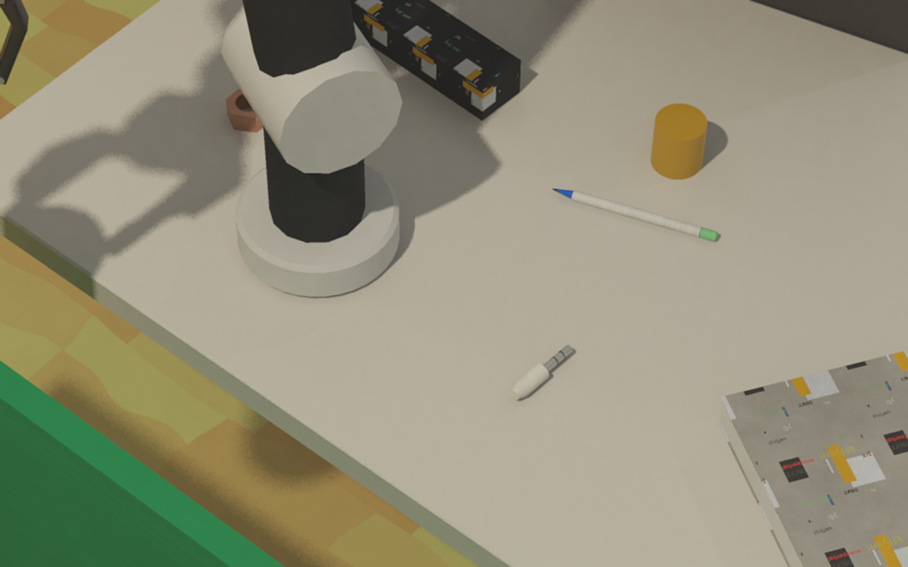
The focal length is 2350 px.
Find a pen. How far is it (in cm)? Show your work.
Location: (640, 214)
Endpoints: (552, 188), (717, 236)
Size in the image = √((717 − 552)² + (236 − 188)²) = 172 px
Physical size ≈ 13.3 cm
Distance from the camera = focal length × physical size ÷ size in the image = 2350 × 13.3 ÷ 172 = 181.7 cm
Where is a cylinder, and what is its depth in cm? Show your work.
Location: (678, 141)
Endpoints: (674, 178), (683, 104)
Size in the image = √((683 − 674)² + (178 − 104)²) = 75 px
Physical size ≈ 5.8 cm
Distance from the camera = focal length × physical size ÷ size in the image = 2350 × 5.8 ÷ 75 = 181.7 cm
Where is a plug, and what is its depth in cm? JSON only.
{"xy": [537, 375], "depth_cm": 168.1}
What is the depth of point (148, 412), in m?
2.499
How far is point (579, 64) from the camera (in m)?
1.905
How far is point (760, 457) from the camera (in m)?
1.617
